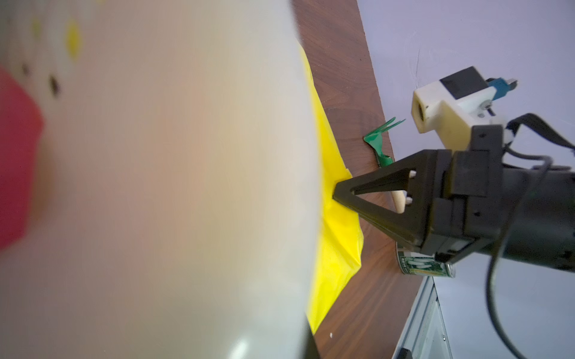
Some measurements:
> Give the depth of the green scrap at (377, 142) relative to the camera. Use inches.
12.4 in
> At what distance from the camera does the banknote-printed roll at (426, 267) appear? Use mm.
276 mm
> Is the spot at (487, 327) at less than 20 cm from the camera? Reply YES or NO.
NO
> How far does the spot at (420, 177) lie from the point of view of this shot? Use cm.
15.0 cm
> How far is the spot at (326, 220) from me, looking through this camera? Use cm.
18.9 cm
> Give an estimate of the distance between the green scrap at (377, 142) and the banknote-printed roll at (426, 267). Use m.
0.179 m
